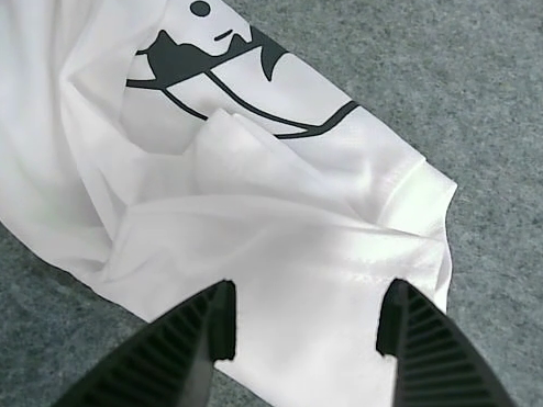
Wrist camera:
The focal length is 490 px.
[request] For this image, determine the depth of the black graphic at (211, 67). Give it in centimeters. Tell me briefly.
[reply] The distance between the lens and the black graphic at (211, 67) is 22.3 centimeters.
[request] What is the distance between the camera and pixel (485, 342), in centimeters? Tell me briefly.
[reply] Pixel (485, 342) is at a depth of 20.0 centimeters.
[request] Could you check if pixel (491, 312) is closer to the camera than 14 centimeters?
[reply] No.
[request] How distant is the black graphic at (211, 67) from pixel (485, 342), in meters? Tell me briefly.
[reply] As the crow flies, pixel (485, 342) to the black graphic at (211, 67) is 0.166 meters.
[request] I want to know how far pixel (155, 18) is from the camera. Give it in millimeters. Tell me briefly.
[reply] Along the camera's viewing axis, pixel (155, 18) is 221 millimeters out.
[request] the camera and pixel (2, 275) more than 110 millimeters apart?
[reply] Yes.
